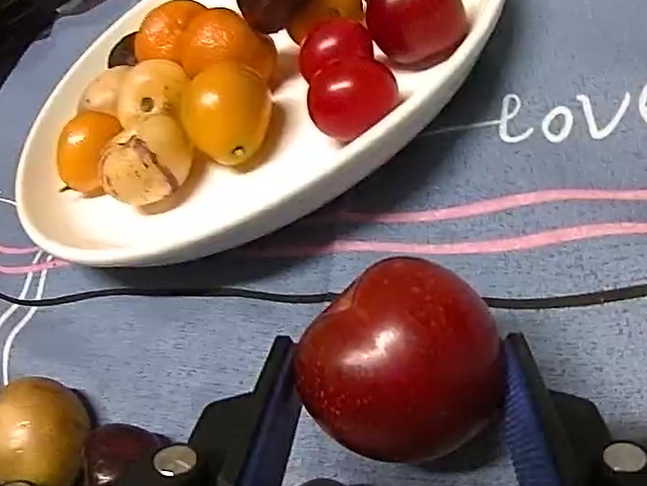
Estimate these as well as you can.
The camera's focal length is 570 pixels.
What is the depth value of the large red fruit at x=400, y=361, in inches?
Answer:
about 4.1 inches
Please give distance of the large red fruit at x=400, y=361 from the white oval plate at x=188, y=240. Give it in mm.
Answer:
about 88 millimeters
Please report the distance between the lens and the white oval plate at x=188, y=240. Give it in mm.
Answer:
about 163 millimeters
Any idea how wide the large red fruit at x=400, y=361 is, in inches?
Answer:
about 1.7 inches
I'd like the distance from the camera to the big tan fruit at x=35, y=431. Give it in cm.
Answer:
about 15.0 centimeters
